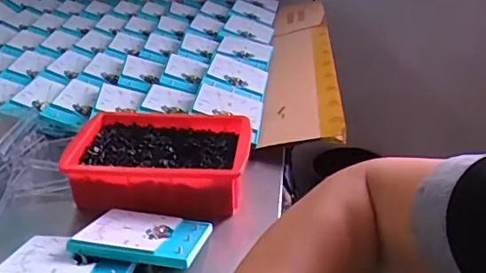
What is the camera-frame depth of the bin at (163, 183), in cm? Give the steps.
Opposite edges: (58, 163), (245, 168)
True size across the view: about 22.5 cm
Size in the image = sqrt((245 - 58)^2 + (168 - 163)^2) = 187 px
Focal length: about 500 px
Depth = focal length * true size / size in the image = 500 * 22.5 / 187 = 60.2 cm
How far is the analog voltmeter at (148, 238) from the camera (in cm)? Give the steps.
Opposite edges: (79, 231), (201, 248)
True size across the view: about 12.0 cm
Size in the image = sqrt((201 - 79)^2 + (248 - 231)^2) = 123 px
Depth = focal length * true size / size in the image = 500 * 12.0 / 123 = 48.8 cm
